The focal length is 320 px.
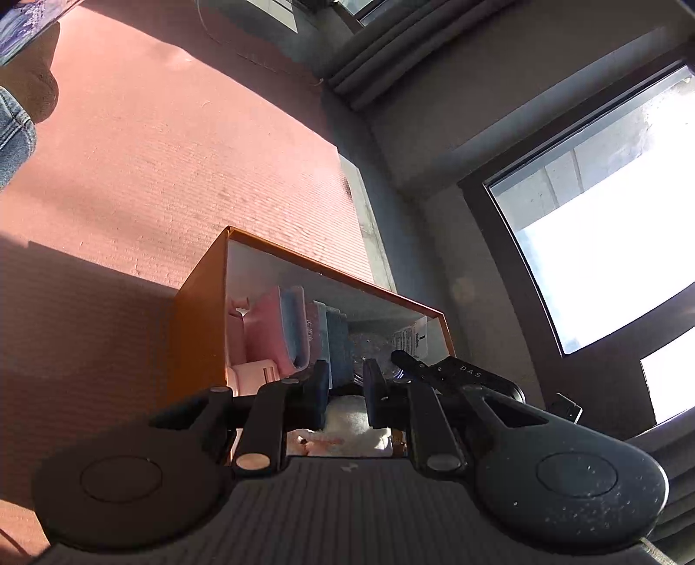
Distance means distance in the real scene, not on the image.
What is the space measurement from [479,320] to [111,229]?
773mm

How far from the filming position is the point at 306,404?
9.5 centimetres

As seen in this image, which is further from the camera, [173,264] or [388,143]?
[388,143]

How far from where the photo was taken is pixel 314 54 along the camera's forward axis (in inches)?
43.71

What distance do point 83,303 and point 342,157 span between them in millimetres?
659

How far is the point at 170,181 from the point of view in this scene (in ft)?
1.075

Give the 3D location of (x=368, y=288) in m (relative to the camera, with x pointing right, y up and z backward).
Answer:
(0.018, 0.002, -0.311)

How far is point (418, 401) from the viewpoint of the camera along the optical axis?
3.46 inches

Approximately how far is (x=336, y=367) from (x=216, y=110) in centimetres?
45.5

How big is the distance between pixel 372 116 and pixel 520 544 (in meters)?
1.219

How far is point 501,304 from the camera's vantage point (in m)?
0.737

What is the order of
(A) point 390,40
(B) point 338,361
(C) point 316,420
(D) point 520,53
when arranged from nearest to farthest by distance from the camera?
(C) point 316,420, (B) point 338,361, (D) point 520,53, (A) point 390,40

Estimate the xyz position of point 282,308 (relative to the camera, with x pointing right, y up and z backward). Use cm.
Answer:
(-4.9, -1.4, -23.8)

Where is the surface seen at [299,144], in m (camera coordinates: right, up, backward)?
(-0.099, 0.290, -0.597)

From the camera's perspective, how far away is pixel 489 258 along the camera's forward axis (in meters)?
0.784

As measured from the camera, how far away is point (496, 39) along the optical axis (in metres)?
0.736

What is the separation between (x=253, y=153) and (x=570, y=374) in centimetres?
77.3

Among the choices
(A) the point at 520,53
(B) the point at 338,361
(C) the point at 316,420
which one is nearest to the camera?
(C) the point at 316,420

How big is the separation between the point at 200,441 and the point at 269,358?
0.170m

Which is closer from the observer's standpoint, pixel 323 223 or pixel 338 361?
pixel 338 361

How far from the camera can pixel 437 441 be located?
67mm

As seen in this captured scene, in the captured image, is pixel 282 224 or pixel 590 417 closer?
pixel 282 224

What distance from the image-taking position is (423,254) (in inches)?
32.03
